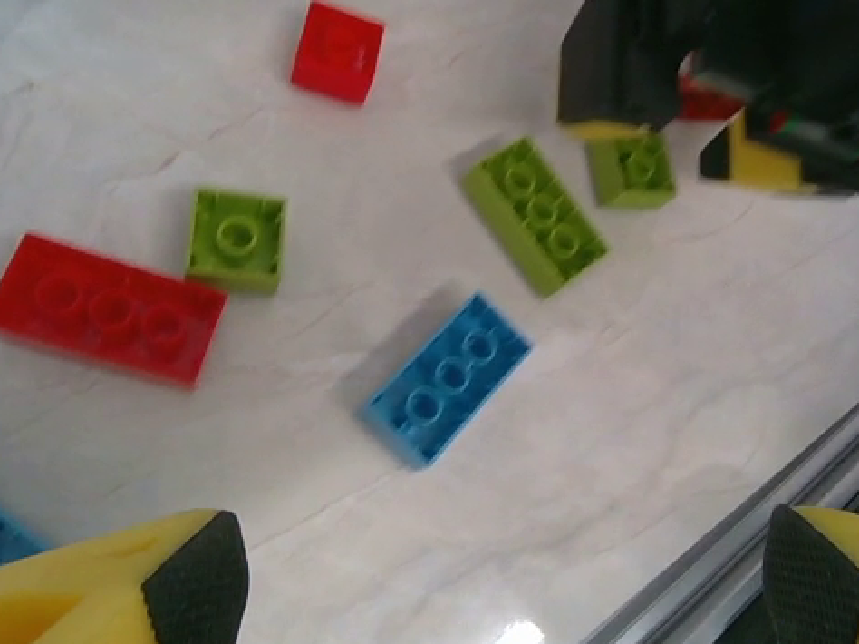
In a top-bottom mirrored copy of this photo, which side shows the red lego located at <64, 298>, right or left?
left

To have a horizontal scan of the image reach the red lego located at <64, 298> before the long blue brick located at <419, 412>, should it begin at the left or right edge?
left

